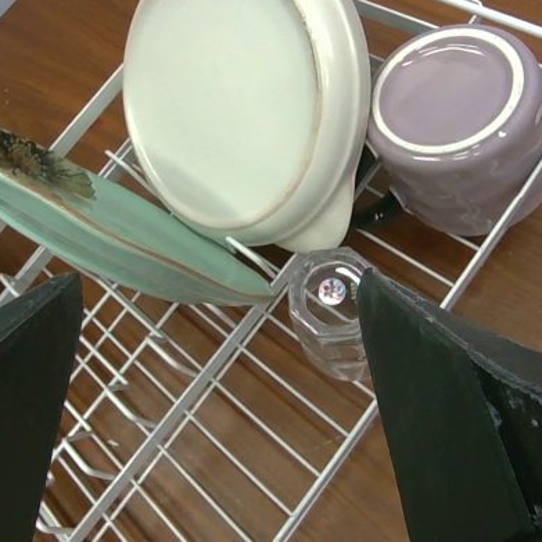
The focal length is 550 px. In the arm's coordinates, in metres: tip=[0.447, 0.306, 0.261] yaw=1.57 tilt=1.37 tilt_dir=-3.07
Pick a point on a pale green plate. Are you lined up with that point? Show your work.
Pale green plate: pixel (111, 243)
Spot straight below the gripper: (337, 409)
Error right in the image ≈ -0.051 m
Error up in the image ≈ 0.032 m
Image right, in the arm's axes = (cos(yaw), sin(yaw)) = (cos(1.57), sin(1.57)) = (0.001, 1.000)
Image up, in the arm's axes = (-sin(yaw), cos(yaw)) = (-1.000, 0.001)
Move = error right × image right + error up × image up = -0.051 × (0.001, 1.000) + 0.032 × (-1.000, 0.001) = (-0.032, -0.051) m
New position = tip + move = (0.447, 0.306) + (-0.032, -0.051) = (0.415, 0.255) m
Length of the move = √((-0.032)² + (-0.051)²) = 0.060 m
Lined up (within 0.02 m)? 0.060 ≥ 0.02, so no
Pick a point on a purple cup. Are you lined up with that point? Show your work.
Purple cup: pixel (459, 133)
Spot straight below the gripper: (337, 409)
Error right in the image ≈ 0.085 m
Error up in the image ≈ 0.099 m
Image right, in the arm's axes = (cos(yaw), sin(yaw)) = (cos(1.57), sin(1.57)) = (0.001, 1.000)
Image up, in the arm's axes = (-sin(yaw), cos(yaw)) = (-1.000, 0.001)
Move = error right × image right + error up × image up = 0.085 × (0.001, 1.000) + 0.099 × (-1.000, 0.001) = (-0.099, 0.085) m
New position = tip + move = (0.447, 0.306) + (-0.099, 0.085) = (0.348, 0.391) m
Length of the move = √((-0.099)² + 0.085²) = 0.130 m
Lined up (within 0.02 m)? 0.130 ≥ 0.02, so no
